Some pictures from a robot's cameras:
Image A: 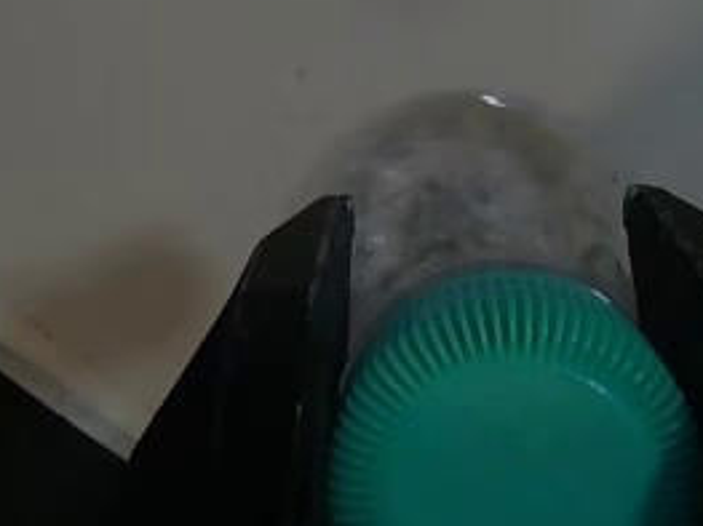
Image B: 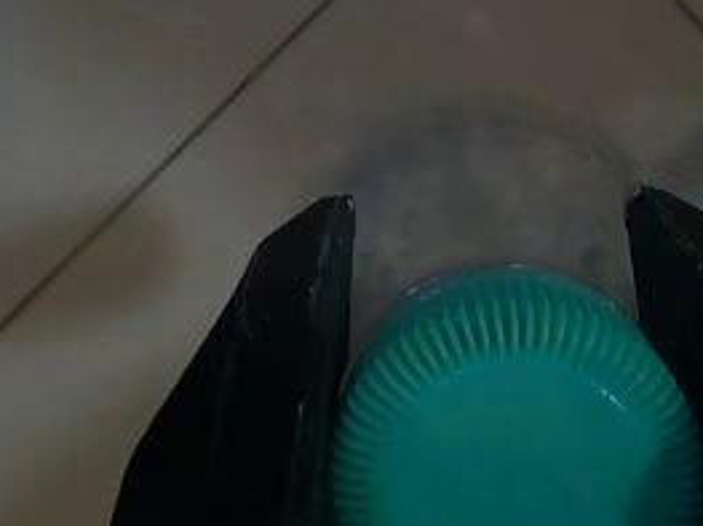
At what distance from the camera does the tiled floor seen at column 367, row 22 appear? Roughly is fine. approximately 25 inches
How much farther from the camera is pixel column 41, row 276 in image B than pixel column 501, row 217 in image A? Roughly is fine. 22 inches
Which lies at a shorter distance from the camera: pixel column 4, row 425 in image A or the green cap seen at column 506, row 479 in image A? the green cap seen at column 506, row 479 in image A
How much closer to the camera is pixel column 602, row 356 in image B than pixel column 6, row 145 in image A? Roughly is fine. 22 inches
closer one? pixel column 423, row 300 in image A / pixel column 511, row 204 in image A pixel column 423, row 300 in image A
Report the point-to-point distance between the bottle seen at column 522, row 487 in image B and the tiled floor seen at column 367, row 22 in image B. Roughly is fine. approximately 23 inches
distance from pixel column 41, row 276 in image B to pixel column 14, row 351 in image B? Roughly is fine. approximately 2 inches
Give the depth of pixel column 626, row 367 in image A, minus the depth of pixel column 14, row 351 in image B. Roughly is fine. -23 inches
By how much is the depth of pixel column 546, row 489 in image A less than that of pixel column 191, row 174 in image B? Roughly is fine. 23 inches
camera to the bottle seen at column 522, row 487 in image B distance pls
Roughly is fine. approximately 3 inches
